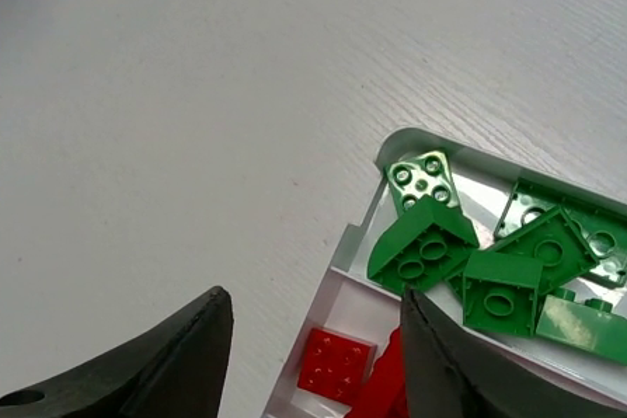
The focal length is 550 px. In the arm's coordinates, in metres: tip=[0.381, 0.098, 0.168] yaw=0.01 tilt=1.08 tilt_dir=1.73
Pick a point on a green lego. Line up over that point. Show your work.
Green lego: at (432, 237)
Going straight down, the gripper lands at: (401, 317)
Offset right in the image ≈ 0.021 m
Offset up in the image ≈ 0.037 m
Image right, in the arm's axes = (cos(yaw), sin(yaw)) = (cos(0.01), sin(0.01)) = (1.000, 0.010)
Image up, in the arm's axes = (-sin(yaw), cos(yaw)) = (-0.010, 1.000)
Move = offset right * image right + offset up * image up = 0.021 * (1.000, 0.010) + 0.037 * (-0.010, 1.000) = (0.021, 0.037) m
Target = tip + move = (0.381, 0.098) + (0.021, 0.037) = (0.402, 0.135) m
Length of the move = sqrt(0.021^2 + 0.037^2) = 0.043 m
Lined up already (within 0.02 m)? 0.043 >= 0.02, so no
